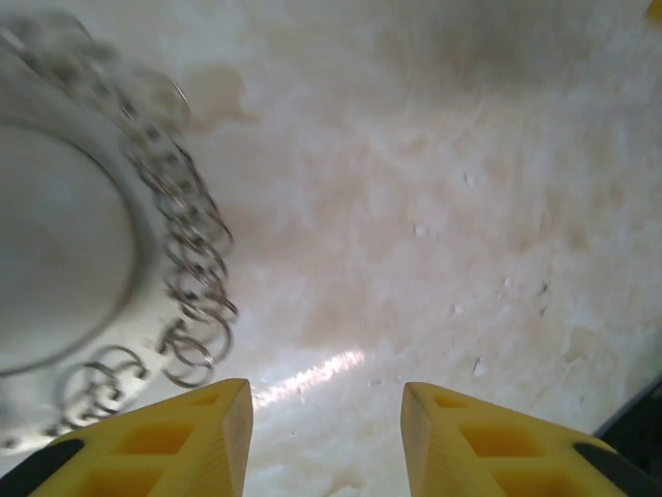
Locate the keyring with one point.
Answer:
(191, 260)

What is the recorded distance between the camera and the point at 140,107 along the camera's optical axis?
158mm

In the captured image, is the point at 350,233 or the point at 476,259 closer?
the point at 350,233

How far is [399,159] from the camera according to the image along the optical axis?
0.221 m

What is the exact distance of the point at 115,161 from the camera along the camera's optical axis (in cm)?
15.3

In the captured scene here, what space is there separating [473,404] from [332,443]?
0.140 m

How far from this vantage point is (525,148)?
0.896ft

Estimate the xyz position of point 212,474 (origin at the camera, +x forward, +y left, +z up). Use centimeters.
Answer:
(6.6, 1.8, -3.6)

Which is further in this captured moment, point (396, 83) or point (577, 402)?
point (577, 402)

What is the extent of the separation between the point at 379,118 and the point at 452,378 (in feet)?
0.508

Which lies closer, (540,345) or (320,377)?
(320,377)

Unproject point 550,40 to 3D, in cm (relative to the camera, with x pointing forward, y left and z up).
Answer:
(28.7, -16.2, 15.1)

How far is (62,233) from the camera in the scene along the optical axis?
0.145 m

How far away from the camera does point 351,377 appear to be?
0.675 feet

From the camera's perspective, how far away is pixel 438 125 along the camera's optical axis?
9.21 inches

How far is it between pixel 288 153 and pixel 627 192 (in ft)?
1.024

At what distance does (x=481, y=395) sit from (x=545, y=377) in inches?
2.64

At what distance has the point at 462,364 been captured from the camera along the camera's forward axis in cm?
24.5
